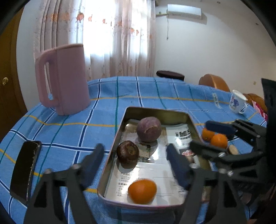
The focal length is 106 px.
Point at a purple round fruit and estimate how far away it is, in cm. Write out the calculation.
Pixel: (148, 129)
Edges: (136, 133), (161, 126)
Size in pixels = sqrt((161 - 136)^2 + (133 - 126)^2) = 26 px
Physical size ≈ 4.8 cm
Depth = focal length * physical size / size in pixels = 106 * 4.8 / 26 = 19.6 cm
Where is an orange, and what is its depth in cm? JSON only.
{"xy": [142, 190], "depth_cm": 10.3}
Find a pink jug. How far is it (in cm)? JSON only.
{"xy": [64, 78], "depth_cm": 23.3}
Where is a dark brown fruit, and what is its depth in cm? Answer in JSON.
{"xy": [127, 154], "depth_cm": 15.4}
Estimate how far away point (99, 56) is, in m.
1.009
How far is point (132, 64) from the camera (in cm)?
162.5
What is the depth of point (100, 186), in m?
0.099
